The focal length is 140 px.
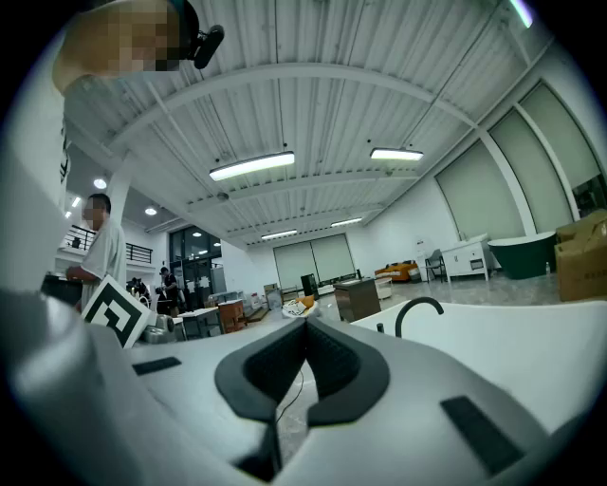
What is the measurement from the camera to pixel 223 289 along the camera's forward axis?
5.617 meters

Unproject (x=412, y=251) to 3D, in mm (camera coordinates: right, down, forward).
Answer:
(3399, 193, 3986)

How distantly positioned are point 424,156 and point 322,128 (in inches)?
106.58

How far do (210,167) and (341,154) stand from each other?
2214 millimetres

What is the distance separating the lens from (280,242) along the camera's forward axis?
218.47 inches

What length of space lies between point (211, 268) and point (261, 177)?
5286mm

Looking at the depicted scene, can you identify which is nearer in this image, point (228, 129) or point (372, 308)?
point (228, 129)

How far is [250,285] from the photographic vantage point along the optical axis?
5251 mm

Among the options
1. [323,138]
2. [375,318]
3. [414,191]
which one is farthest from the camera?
[414,191]

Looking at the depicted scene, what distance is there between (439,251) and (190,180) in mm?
5611

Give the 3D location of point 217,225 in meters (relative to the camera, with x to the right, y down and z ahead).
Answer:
(-2.464, -0.546, 3.603)

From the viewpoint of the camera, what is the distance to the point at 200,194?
2.306 metres

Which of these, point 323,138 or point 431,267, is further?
point 431,267

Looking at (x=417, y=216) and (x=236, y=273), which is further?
(x=236, y=273)

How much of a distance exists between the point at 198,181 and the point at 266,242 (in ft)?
11.886

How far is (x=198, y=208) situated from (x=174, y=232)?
5.538 meters

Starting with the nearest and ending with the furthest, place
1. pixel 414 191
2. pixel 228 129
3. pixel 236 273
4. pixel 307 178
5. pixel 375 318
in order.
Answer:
pixel 375 318
pixel 228 129
pixel 307 178
pixel 414 191
pixel 236 273

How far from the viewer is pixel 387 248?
5.163 metres

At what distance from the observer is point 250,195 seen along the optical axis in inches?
100.07

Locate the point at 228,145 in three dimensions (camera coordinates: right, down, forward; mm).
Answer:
(-1061, -1351, 1577)

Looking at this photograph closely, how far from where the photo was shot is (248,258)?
211.80 inches

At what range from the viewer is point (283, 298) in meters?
5.253

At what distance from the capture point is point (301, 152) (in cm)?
206.3
